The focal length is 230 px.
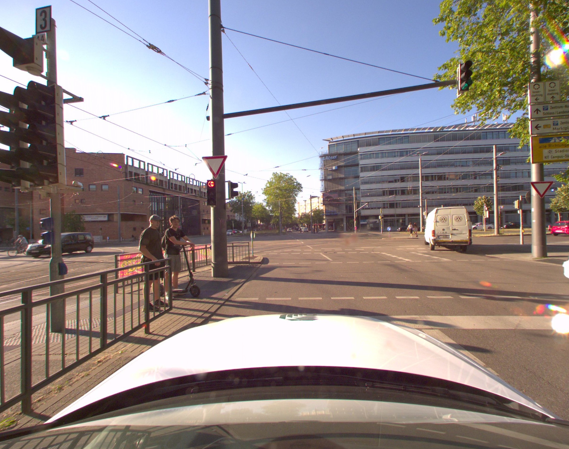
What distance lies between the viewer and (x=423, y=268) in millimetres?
8152

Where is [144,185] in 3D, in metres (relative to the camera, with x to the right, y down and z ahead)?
(-36.17, -9.86, 61.42)

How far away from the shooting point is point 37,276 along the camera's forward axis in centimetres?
953

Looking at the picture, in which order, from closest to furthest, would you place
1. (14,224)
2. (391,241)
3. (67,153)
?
1. (67,153)
2. (391,241)
3. (14,224)

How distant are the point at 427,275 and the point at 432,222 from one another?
772cm

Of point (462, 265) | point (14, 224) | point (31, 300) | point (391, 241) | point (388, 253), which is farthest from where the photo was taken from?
point (14, 224)

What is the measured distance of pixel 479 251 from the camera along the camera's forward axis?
13002mm

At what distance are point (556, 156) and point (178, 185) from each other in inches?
3181

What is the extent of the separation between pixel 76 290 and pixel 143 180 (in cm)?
6385

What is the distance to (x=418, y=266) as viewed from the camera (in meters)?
8.48

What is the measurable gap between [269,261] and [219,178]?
492cm

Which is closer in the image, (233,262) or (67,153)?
(67,153)

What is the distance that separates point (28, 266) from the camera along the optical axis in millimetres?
13004

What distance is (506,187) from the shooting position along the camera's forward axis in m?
54.4

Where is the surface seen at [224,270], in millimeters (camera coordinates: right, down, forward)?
(-1962, 1501, 7651)

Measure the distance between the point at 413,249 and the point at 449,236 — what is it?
2.66m

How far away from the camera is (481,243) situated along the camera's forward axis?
17.4 meters

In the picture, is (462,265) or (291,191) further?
(291,191)

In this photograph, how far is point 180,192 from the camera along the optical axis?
249 feet

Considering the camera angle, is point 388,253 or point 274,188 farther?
point 274,188

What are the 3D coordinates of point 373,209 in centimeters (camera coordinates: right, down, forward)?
(2306, -391, 5841)

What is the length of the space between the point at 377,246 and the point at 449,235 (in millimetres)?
5245

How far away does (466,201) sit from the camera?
5511cm
